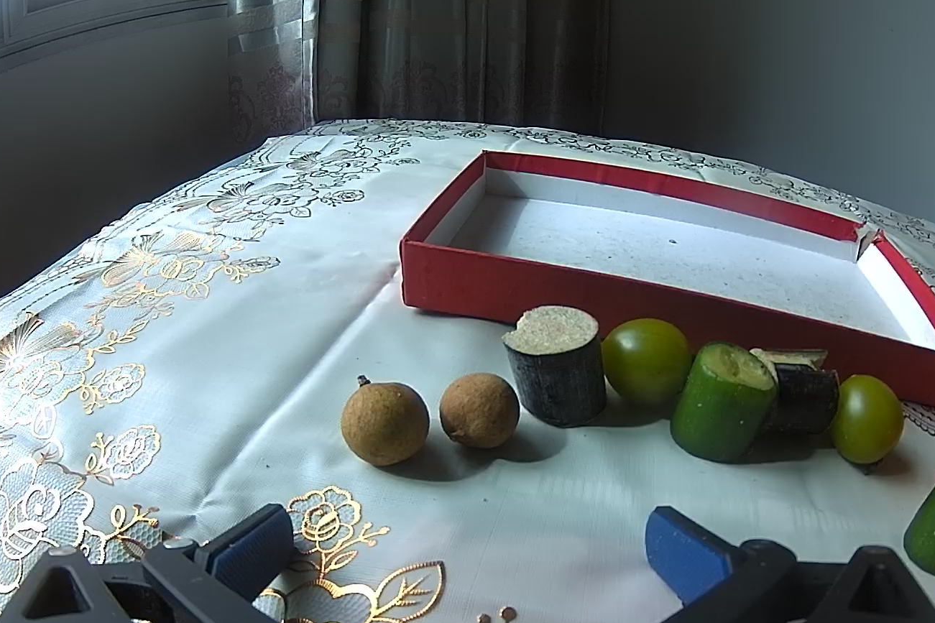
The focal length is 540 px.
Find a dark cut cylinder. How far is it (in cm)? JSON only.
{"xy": [555, 345], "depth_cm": 18.2}
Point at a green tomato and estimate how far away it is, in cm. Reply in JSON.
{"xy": [647, 358], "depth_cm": 18.8}
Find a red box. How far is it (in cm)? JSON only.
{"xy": [575, 232], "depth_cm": 32.8}
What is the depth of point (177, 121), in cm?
65.5
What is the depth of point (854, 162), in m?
0.875
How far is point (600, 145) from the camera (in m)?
0.563
